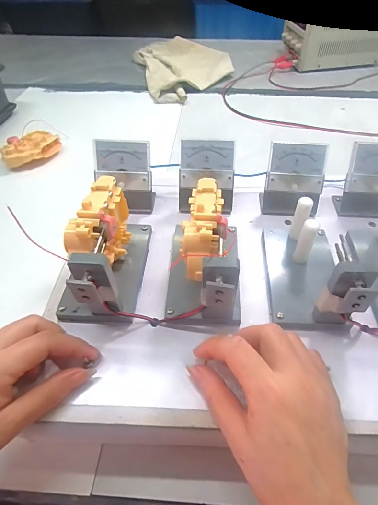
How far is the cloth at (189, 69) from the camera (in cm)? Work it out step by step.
Edge pixels: (148, 91), (229, 54)
Real size ≈ 24.3 cm
Size in pixels = √((229 − 148)² + (91 − 54)²) = 89 px
Focal length ≈ 320 px
Distance = focal length × real size ÷ size in pixels = 320 × 24.3 ÷ 89 = 87.4 cm
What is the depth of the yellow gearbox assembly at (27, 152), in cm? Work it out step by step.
Edge pixels: (1, 157), (59, 138)
Real size ≈ 10.9 cm
Size in pixels = √((59 − 1)² + (157 − 138)²) = 61 px
Distance = focal length × real size ÷ size in pixels = 320 × 10.9 ÷ 61 = 57.2 cm
